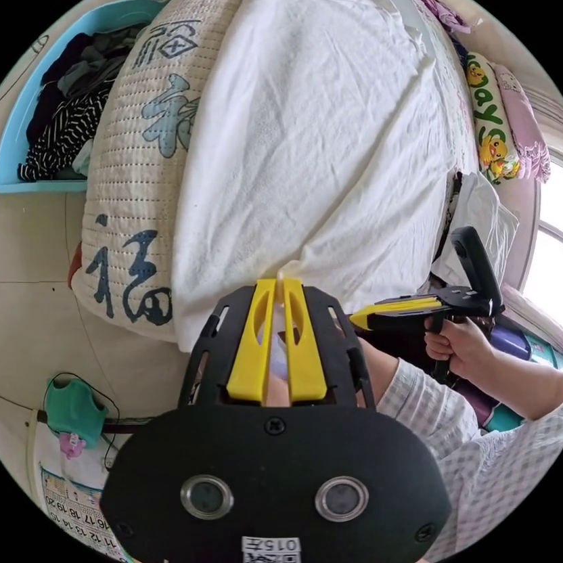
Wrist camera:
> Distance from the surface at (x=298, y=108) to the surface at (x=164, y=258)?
20.7 cm.
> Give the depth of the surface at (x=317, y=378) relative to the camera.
6.6 cm.
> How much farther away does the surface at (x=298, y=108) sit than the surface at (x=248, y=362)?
8.0 cm.
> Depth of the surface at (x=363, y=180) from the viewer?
22.5 cm.
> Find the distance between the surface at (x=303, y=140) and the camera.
17.1 cm.
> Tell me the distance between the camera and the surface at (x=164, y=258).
15.5 cm.
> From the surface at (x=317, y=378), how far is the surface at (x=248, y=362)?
2.8 cm.
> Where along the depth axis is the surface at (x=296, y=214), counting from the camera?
20.2 cm.
